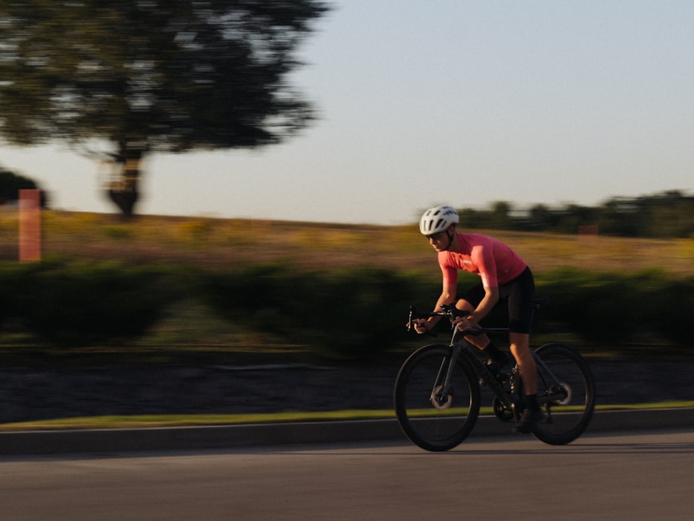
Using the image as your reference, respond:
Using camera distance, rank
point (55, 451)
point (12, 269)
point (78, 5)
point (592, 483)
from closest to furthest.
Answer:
point (592, 483)
point (55, 451)
point (12, 269)
point (78, 5)

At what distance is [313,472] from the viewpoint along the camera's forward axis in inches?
272

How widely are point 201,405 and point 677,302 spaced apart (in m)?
7.09

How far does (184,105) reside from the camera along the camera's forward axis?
87.4ft

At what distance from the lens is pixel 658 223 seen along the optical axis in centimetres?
5771

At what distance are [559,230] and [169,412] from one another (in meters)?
35.6

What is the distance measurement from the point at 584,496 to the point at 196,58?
22314mm

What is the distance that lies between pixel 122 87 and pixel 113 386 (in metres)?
15.7

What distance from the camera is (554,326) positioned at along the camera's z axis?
1438cm

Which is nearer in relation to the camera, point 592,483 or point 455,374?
point 592,483

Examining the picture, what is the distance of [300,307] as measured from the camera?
12940mm

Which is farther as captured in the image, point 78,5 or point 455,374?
point 78,5

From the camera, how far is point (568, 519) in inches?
218

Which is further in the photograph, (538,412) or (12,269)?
(12,269)

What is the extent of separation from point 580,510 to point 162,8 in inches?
883

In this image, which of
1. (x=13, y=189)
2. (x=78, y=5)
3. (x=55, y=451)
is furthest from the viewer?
(x=13, y=189)

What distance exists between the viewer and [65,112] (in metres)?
27.0

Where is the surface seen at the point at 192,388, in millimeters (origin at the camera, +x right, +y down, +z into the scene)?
(-1835, 1520, 12459)

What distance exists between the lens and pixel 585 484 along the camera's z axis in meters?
6.45

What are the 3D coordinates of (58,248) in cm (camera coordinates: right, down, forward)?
(-546, -24, 1987)

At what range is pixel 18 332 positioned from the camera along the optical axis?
12.8 metres

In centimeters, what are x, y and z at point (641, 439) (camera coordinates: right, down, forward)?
(237, 144, 839)

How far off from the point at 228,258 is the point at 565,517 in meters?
13.5
